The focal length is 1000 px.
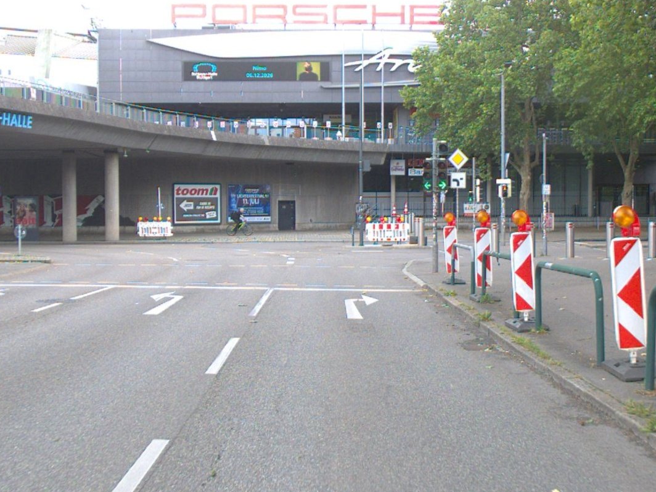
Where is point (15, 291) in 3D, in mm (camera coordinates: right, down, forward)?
(-6302, 885, 20269)

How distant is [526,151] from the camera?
67858 millimetres

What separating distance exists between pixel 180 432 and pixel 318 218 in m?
68.7

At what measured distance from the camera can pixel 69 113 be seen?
5109cm

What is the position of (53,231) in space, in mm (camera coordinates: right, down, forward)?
(-18640, -969, 68239)

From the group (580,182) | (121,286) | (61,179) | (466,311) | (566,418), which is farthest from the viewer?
(580,182)

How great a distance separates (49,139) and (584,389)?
4700 centimetres

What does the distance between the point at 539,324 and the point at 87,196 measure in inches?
2299

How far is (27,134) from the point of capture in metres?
49.7

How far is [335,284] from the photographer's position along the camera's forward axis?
945 inches

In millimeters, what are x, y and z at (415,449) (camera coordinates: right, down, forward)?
(588, 1307, 6731)

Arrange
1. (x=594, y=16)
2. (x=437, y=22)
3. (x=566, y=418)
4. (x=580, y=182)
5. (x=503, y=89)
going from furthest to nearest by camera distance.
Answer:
1. (x=580, y=182)
2. (x=437, y=22)
3. (x=503, y=89)
4. (x=594, y=16)
5. (x=566, y=418)

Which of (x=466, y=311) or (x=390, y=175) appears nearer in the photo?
(x=466, y=311)

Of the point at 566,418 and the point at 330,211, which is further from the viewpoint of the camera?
the point at 330,211

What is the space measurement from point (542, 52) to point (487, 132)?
11002mm

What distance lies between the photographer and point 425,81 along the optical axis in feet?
225

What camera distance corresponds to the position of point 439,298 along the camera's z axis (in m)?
19.9

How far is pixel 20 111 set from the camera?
47.2 meters

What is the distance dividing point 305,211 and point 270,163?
4566 millimetres

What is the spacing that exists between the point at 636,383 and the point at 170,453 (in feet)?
14.6

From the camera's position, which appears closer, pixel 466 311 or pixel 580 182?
pixel 466 311

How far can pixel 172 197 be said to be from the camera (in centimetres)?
6859

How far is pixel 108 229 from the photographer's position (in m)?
59.5
